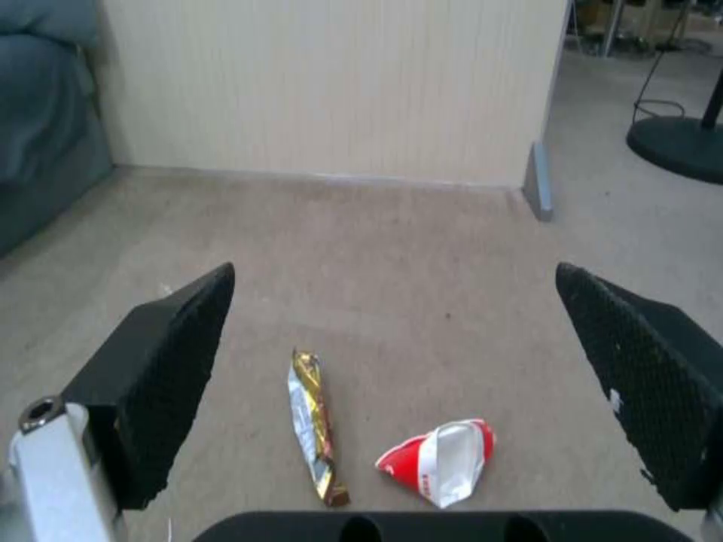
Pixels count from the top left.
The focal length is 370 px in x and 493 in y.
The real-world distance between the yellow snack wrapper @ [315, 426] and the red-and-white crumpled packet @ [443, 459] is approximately 167 mm.
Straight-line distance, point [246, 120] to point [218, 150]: 123 mm.
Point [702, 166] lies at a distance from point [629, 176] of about 204 mm.
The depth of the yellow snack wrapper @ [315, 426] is 492 mm.
